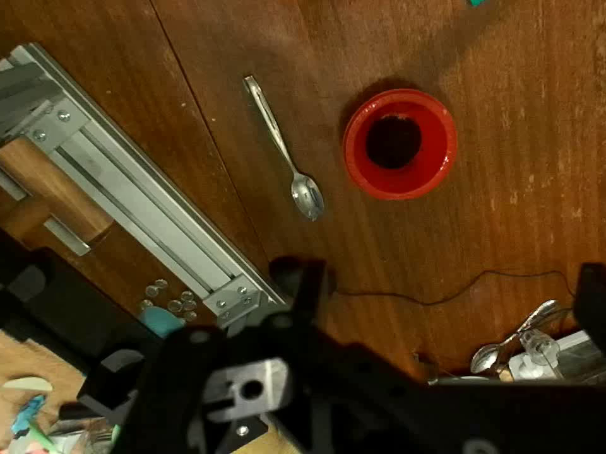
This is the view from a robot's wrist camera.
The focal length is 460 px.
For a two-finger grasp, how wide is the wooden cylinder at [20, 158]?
about 0.036 m
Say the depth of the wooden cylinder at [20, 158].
about 0.438 m
